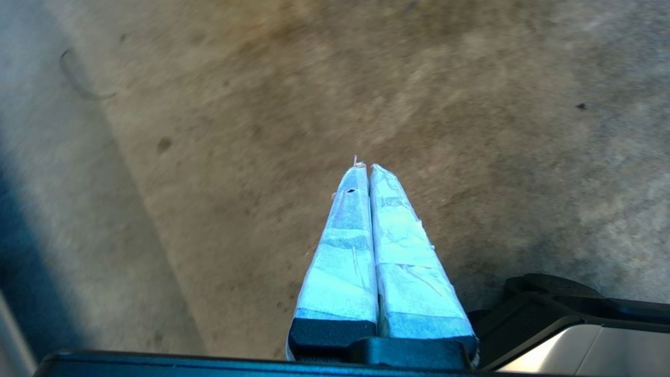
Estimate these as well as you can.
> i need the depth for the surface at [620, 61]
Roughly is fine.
531mm
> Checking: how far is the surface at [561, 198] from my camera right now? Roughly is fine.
552mm
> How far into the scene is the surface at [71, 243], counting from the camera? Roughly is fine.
562mm
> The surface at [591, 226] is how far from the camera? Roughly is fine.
557mm
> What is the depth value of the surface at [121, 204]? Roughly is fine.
554mm
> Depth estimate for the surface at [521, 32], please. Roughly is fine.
526mm
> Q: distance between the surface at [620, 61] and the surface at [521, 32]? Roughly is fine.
164mm
